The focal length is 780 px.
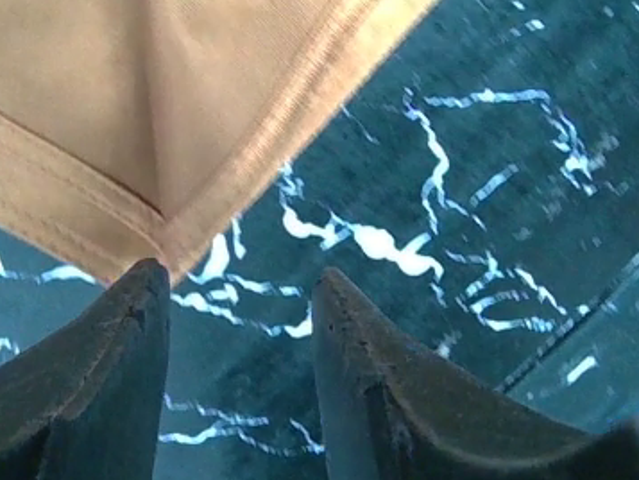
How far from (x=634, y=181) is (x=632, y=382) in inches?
4.05

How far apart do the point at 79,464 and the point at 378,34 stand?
0.131m

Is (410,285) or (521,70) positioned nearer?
(521,70)

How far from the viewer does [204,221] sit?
0.197 metres

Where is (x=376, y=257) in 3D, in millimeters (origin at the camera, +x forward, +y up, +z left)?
(230, -5, -16)

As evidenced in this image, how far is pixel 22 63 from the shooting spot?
0.522 feet

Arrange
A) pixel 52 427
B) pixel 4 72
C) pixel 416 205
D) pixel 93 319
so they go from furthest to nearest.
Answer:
1. pixel 416 205
2. pixel 4 72
3. pixel 93 319
4. pixel 52 427

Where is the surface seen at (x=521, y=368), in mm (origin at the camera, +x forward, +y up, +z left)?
(284, -45, -70)

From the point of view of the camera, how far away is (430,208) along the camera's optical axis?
226mm

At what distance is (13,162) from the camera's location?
17.0cm

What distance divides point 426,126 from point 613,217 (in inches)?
3.22

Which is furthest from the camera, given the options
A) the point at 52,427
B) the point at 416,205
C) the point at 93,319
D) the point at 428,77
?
the point at 416,205

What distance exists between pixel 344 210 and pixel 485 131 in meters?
0.044

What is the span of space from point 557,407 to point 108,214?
0.202 metres

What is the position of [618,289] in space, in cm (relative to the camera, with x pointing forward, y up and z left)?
(27.7, -1.6, -10.2)

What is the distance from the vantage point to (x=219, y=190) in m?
0.190

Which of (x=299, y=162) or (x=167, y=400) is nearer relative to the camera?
(x=299, y=162)

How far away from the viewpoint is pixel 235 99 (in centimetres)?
17.6

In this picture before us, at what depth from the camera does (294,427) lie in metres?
0.262

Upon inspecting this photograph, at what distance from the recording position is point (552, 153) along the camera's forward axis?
22.9 cm

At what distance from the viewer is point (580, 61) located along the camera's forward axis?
213 millimetres

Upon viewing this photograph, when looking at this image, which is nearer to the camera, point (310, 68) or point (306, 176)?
point (310, 68)
